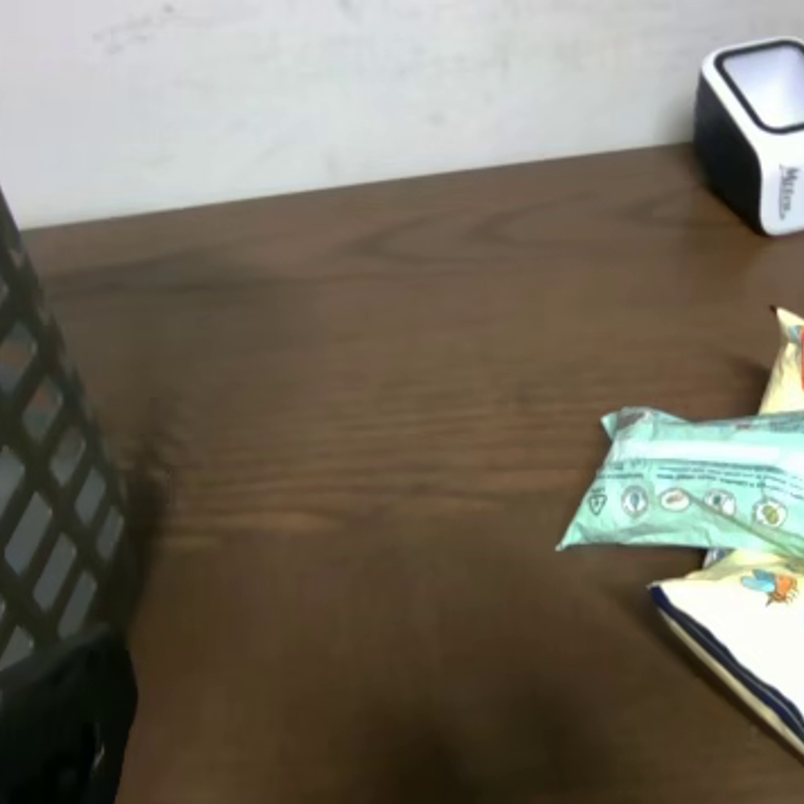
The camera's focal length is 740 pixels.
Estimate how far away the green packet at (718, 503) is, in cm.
30.5
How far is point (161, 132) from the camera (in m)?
0.56
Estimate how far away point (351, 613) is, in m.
0.32
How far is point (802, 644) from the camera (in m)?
0.23
